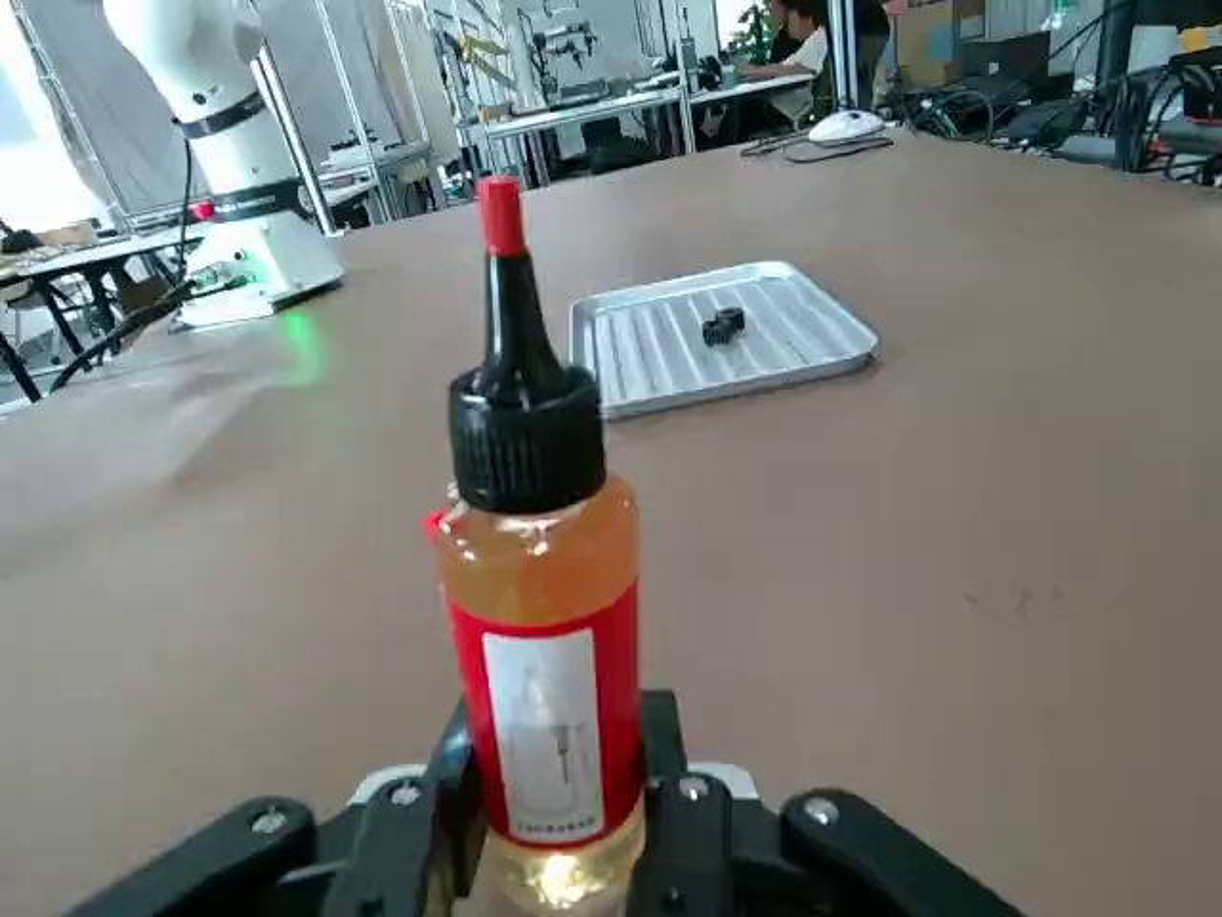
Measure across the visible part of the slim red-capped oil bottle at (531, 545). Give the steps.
True size: about 3.0 cm
Endpoints: (436, 547), (636, 543)
Apparent size = sqrt((636 - 436)^2 + (547 - 543)^2) = 200 px
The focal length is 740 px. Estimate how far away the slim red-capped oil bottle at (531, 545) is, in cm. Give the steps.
Depth = focal length * true size / apparent size = 740 * 3.0 / 200 = 11.1 cm
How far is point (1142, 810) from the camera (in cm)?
19.0
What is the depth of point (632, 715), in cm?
12.3
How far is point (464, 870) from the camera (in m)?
0.119
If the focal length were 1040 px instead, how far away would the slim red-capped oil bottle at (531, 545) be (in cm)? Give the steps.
Depth = focal length * true size / apparent size = 1040 * 3.0 / 200 = 15.6 cm
